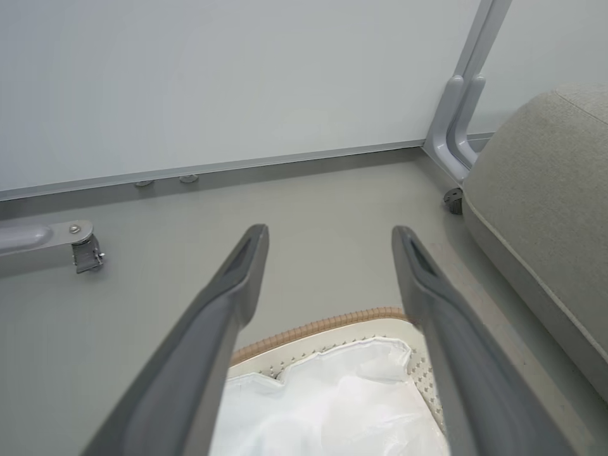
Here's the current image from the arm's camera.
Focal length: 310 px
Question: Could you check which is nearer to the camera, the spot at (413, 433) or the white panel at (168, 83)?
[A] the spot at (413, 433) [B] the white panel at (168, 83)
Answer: [A] the spot at (413, 433)

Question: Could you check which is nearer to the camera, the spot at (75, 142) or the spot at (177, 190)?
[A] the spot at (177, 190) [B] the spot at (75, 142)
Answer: [B] the spot at (75, 142)

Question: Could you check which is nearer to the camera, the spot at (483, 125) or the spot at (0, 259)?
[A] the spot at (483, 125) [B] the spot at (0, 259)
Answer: [B] the spot at (0, 259)

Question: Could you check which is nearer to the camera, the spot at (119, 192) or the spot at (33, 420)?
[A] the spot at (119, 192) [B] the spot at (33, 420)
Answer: [B] the spot at (33, 420)

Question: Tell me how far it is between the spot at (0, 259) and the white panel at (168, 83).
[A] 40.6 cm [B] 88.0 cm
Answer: [A] 40.6 cm

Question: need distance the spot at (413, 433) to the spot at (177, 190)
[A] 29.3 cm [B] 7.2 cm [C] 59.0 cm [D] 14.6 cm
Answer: [C] 59.0 cm

